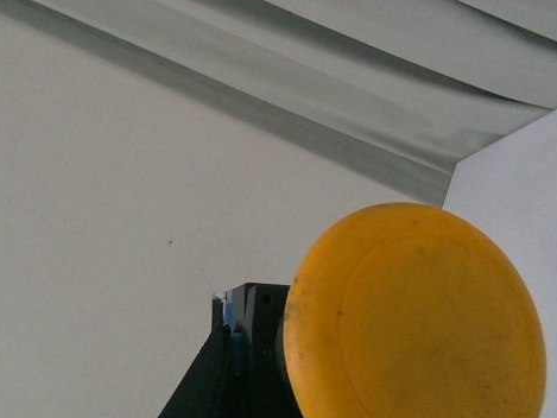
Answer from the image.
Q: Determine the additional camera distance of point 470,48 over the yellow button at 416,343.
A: 0.479 meters.
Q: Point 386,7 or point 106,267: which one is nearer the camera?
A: Point 386,7.
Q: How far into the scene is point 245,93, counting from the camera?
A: 0.808 meters.
